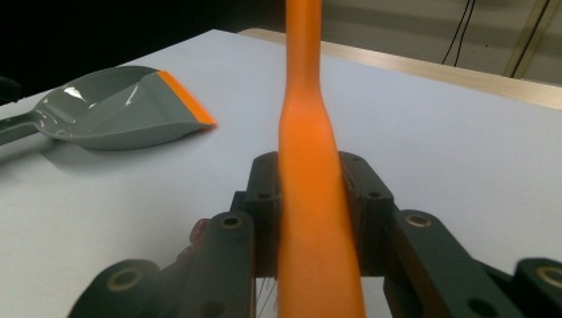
1. Report the depth difference of the dustpan at (119, 110) with respect to the surface at (215, 240). In inches, please. Return JSON.
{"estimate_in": 10.9}
2. Report the depth difference of the surface at (85, 37) with respect to the surface at (500, 126). In inches, please. Return JSON.
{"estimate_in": 14.9}
3. Report the depth difference of the surface at (119, 28) with respect to the surface at (172, 231). In inches, please. Return JSON.
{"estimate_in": 19.4}
